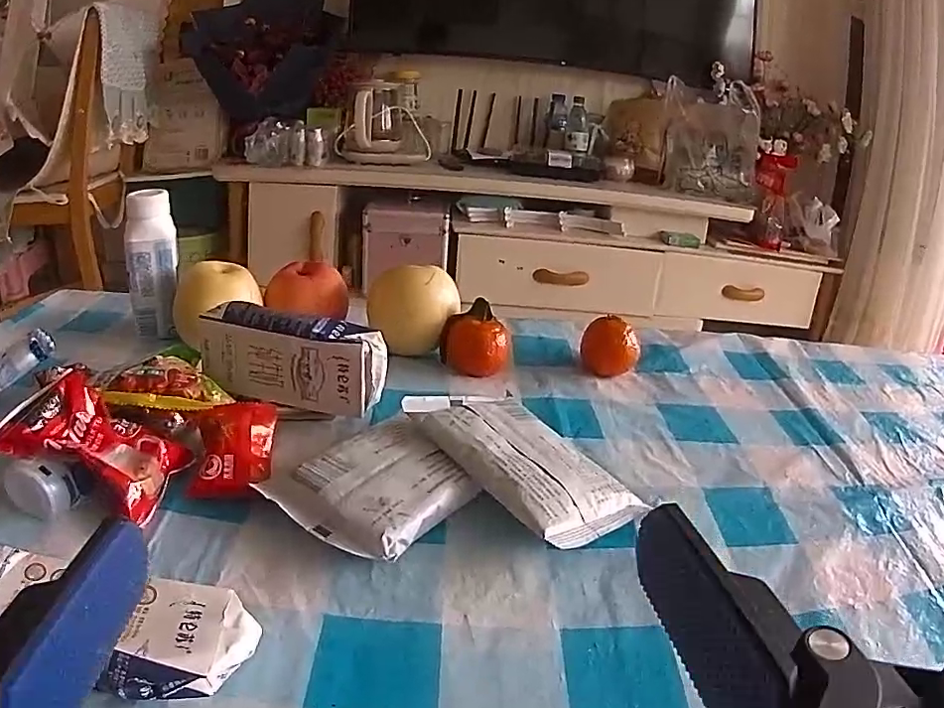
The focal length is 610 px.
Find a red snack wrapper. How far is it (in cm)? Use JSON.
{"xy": [236, 434], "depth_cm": 35.3}
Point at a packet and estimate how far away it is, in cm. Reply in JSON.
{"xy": [500, 443], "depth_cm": 34.8}
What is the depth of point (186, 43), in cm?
143.0
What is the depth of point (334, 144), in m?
1.556
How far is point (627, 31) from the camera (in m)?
1.480
